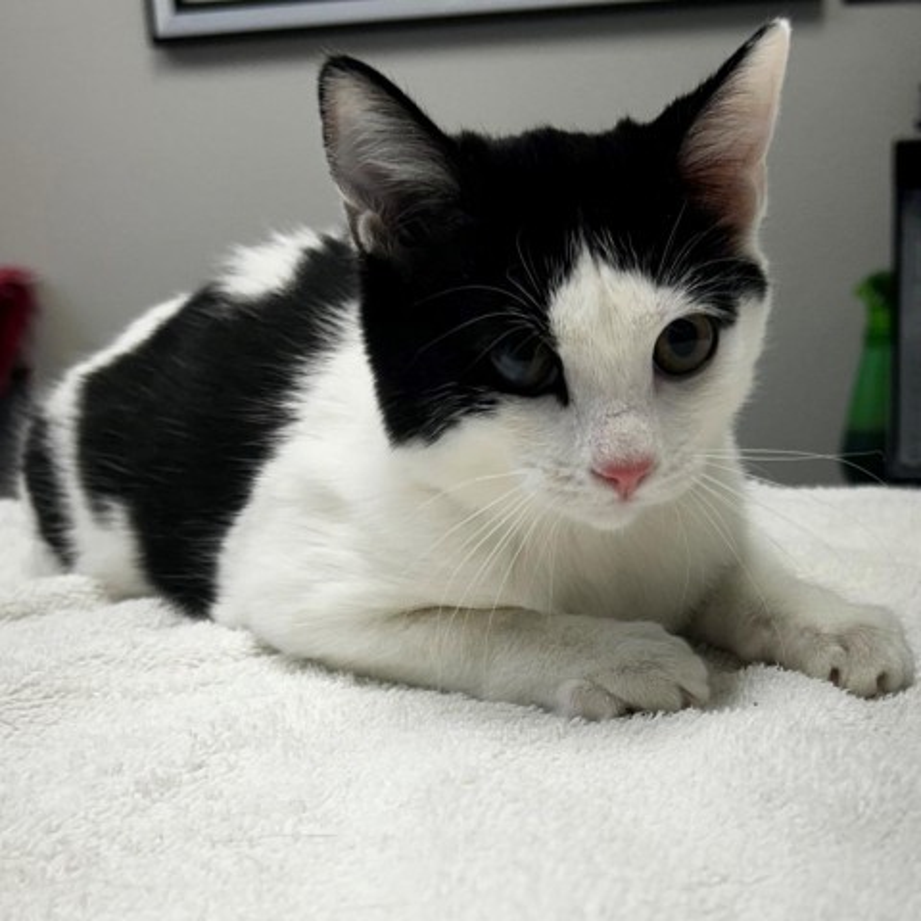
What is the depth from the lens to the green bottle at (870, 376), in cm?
54.9
